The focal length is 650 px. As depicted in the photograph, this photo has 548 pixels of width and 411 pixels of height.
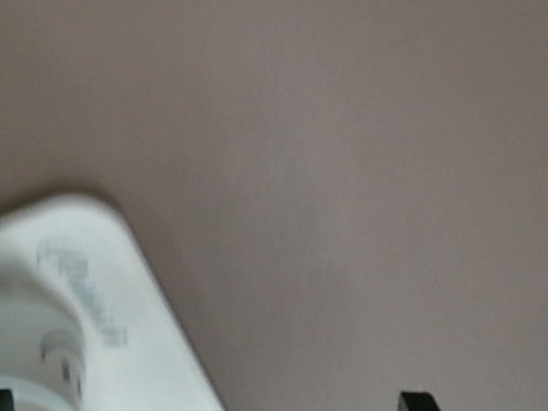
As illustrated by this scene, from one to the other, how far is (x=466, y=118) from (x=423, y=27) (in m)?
0.068

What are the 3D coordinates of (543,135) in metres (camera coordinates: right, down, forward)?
(0.174, -0.046, 0.424)

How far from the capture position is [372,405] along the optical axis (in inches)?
19.91

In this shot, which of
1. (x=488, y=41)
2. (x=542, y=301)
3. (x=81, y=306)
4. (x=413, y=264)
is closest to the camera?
(x=488, y=41)

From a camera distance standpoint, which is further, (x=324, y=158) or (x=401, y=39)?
(x=324, y=158)

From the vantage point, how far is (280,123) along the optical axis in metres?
0.385

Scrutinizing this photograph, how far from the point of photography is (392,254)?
0.445 metres

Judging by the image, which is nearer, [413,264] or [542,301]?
[413,264]

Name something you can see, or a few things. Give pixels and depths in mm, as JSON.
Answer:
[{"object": "tray", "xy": [166, 351], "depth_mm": 442}]

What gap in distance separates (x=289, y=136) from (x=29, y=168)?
0.502 feet

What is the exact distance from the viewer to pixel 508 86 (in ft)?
1.321

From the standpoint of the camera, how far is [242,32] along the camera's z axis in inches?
14.00

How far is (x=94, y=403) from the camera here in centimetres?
45.3

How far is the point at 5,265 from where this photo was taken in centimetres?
39.1

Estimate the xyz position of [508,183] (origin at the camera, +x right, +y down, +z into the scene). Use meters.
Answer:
(0.155, -0.015, 0.436)

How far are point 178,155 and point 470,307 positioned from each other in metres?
0.244

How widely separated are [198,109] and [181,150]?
1.04 inches

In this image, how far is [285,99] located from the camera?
37.9 cm
